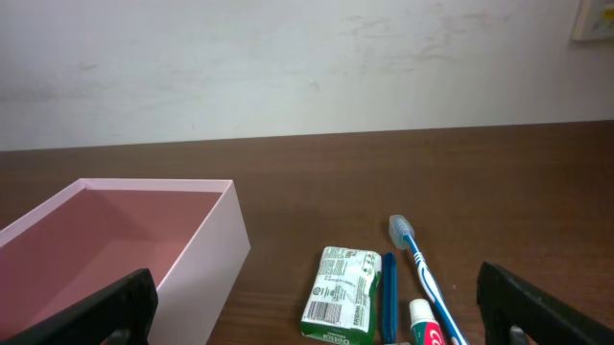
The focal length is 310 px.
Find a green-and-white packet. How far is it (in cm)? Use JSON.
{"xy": [342, 293], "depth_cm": 25.4}
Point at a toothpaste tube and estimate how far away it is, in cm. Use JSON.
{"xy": [428, 325], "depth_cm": 22.9}
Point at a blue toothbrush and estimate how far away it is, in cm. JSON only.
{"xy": [421, 273], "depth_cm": 28.3}
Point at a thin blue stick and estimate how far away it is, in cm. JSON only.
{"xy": [388, 297], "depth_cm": 26.8}
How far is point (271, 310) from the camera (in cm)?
28.5
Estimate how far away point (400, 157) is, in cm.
51.1
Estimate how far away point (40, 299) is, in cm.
31.1
